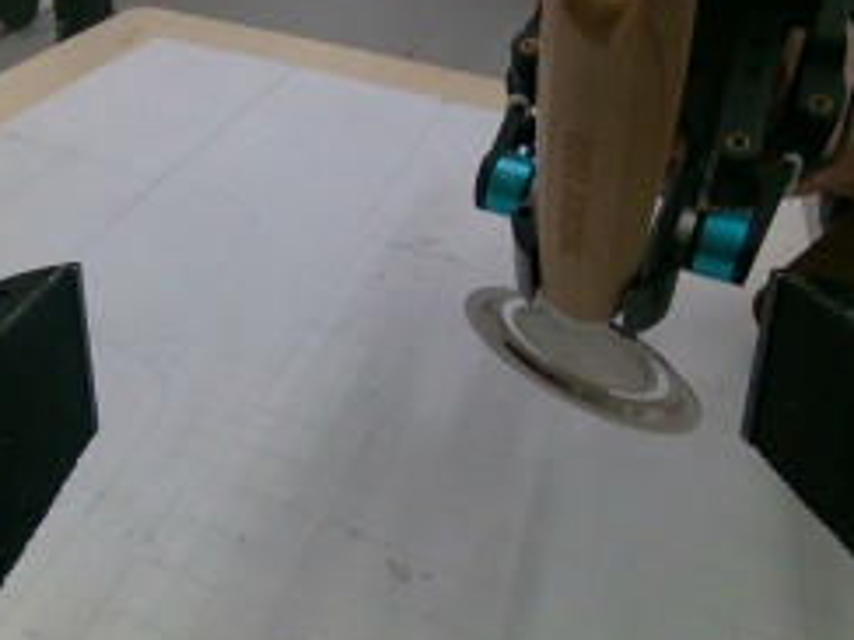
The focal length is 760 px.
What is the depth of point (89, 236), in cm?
40.8
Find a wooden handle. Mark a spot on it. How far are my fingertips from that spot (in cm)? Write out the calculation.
Where the fingertips would meet: at (408, 312), depth ≈ 11.4 cm
Wooden handle: at (617, 5), depth ≈ 11.9 cm
Ahead = object depth - fingertip depth = 11.9 - 11.4 = 0.5 cm
Right of the fingertips ≈ 3.3 cm
Down from the fingertips ≈ -4.8 cm
Distance = √(ahead² + right² + down²) = √(0.5² + 3.3² + (-4.8)²) = 5.8 cm
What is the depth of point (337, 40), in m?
2.36
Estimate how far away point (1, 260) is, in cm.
38.6
